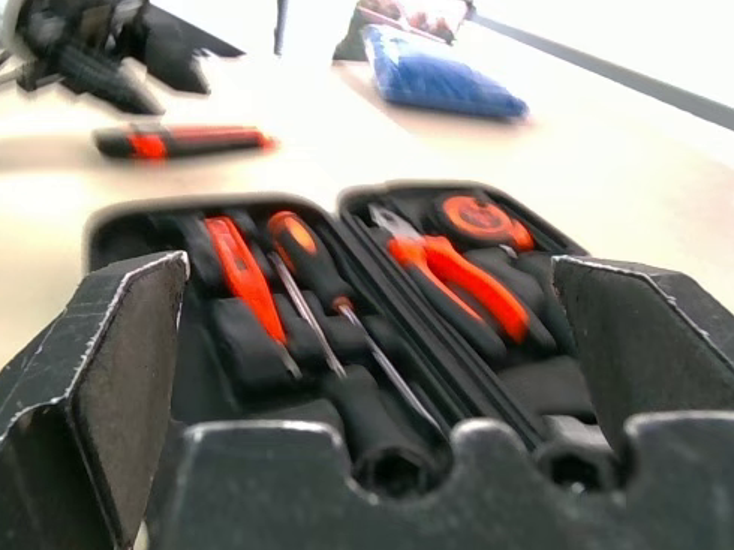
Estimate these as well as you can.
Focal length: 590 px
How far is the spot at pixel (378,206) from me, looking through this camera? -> ~395 millimetres
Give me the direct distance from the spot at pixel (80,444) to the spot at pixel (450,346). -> ~227 millimetres
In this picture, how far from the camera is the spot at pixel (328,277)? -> ~312 millimetres
